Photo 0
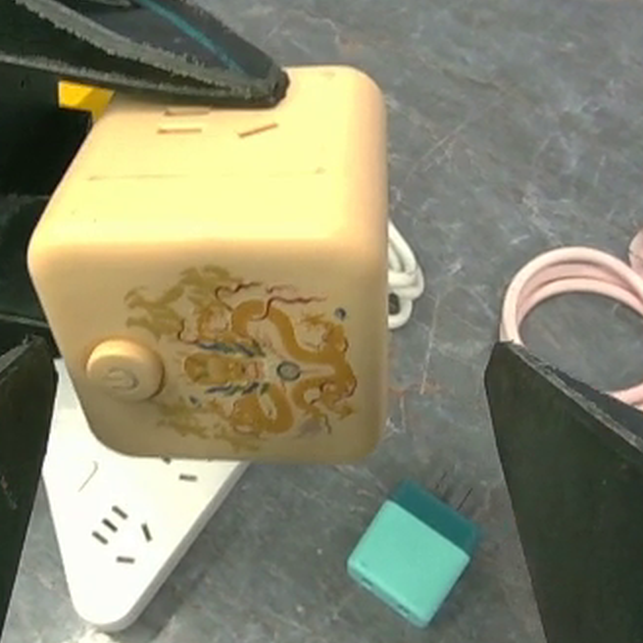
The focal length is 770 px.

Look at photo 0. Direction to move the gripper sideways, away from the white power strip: right.
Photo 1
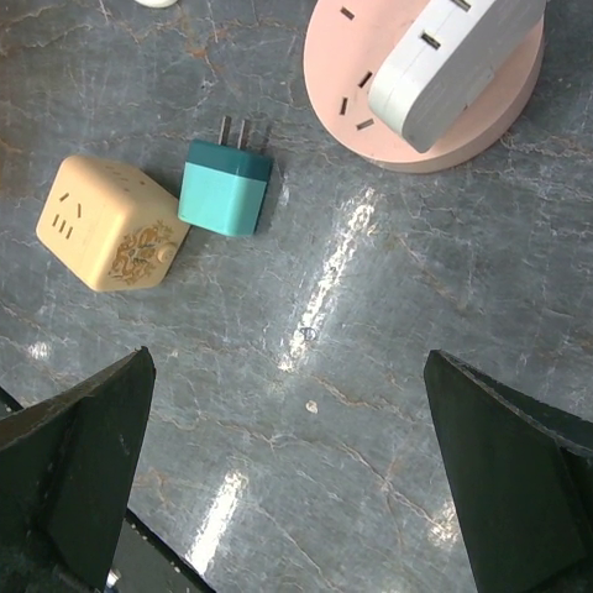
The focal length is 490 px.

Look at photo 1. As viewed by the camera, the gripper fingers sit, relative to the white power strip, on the left.
